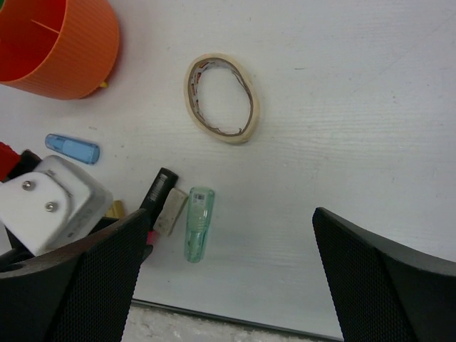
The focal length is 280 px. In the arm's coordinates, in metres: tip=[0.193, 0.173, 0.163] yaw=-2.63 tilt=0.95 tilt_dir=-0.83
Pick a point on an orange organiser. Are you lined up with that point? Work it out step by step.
Orange organiser: at (59, 44)
Going straight down, the gripper lands at: (277, 197)
Error right in the picture ≈ -0.193 m
Error up in the picture ≈ 0.149 m
Picture right, in the arm's axes = (cos(yaw), sin(yaw)) = (cos(-2.63), sin(-2.63)) = (-0.872, -0.490)
Picture up, in the arm's axes = (-sin(yaw), cos(yaw)) = (0.490, -0.872)
Move = error right · picture right + error up · picture up = -0.193 · (-0.872, -0.490) + 0.149 · (0.490, -0.872) = (0.241, -0.035) m
Goal = tip + move = (0.193, 0.173) + (0.241, -0.035) = (0.434, 0.138) m
Length of the move = √(0.241² + (-0.035)²) = 0.244 m
Lined up (within 0.02 m)? 0.244 ≥ 0.02, so no
